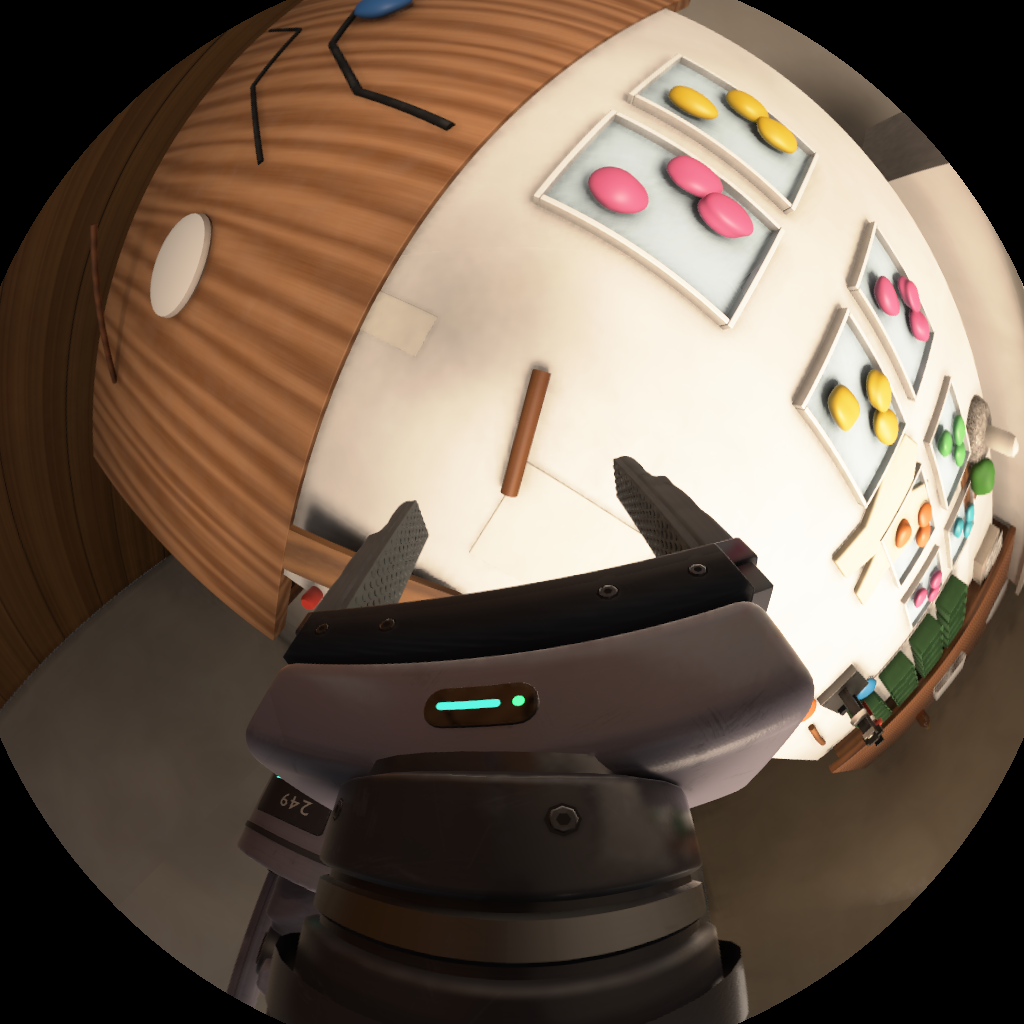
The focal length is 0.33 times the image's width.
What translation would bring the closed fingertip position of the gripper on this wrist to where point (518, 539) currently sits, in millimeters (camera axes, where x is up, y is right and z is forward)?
(-41, 5, 227)

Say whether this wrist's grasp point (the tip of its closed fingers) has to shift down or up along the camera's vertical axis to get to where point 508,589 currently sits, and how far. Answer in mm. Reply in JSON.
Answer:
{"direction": "down", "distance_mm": 25}

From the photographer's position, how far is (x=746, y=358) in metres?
0.308

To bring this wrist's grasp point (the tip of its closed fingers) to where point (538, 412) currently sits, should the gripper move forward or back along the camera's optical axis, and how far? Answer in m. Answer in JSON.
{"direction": "forward", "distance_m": 0.154}

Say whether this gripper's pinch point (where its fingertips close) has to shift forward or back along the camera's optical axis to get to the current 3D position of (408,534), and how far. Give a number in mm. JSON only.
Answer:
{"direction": "back", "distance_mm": 19}

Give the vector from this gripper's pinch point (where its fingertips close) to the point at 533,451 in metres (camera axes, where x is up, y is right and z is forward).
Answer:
(0.060, 0.022, 0.188)

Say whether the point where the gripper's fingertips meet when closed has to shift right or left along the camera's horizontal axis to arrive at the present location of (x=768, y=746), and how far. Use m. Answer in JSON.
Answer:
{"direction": "right", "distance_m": 0.039}

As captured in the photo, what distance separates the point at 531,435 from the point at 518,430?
0.048ft

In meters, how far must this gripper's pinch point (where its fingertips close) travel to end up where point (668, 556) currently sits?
0.120

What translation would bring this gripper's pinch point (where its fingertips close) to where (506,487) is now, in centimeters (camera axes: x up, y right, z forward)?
(1.9, -0.9, 18.3)

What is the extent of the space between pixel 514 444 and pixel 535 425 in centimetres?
3.0

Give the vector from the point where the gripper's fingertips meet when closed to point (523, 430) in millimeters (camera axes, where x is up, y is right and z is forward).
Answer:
(77, 9, 159)

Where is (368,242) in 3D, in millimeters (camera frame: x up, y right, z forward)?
(311, -165, 276)

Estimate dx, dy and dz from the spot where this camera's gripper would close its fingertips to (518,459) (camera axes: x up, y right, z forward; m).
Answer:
(0.048, 0.004, 0.170)

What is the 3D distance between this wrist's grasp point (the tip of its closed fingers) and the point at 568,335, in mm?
233

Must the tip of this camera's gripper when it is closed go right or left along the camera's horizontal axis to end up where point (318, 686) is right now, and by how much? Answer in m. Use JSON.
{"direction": "left", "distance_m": 0.043}

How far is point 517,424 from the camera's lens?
0.364 meters

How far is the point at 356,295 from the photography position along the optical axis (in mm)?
303

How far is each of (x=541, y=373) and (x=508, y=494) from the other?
135 millimetres

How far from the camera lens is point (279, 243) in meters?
0.268
